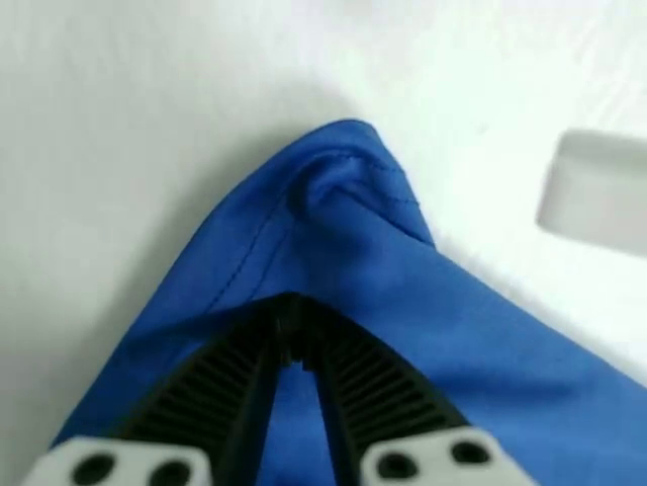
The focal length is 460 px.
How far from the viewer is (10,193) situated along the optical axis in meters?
0.117

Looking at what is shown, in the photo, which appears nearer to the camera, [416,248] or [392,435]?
[392,435]

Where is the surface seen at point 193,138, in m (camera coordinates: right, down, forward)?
(-0.033, -0.027, 0.117)

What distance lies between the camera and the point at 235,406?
0.295ft

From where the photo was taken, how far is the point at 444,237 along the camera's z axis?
0.123m

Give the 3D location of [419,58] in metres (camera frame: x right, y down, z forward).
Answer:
(0.024, -0.047, 0.117)

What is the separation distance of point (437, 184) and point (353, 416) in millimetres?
64

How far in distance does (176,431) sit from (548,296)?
0.330 feet

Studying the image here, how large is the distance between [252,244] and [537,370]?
0.086 meters

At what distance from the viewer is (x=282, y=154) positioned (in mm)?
111

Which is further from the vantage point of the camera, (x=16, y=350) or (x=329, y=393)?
(x=16, y=350)

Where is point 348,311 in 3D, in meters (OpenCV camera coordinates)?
(0.007, 0.018, 0.123)

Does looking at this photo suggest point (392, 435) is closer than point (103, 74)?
Yes

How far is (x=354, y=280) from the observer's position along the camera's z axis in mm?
119

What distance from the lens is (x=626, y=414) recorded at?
129 mm

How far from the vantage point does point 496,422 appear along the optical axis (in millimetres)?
129

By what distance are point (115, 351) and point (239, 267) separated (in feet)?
0.134

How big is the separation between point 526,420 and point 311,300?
2.73 inches

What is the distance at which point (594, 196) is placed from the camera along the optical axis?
123 mm

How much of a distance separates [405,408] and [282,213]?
5.7cm

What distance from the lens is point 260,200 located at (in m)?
0.116
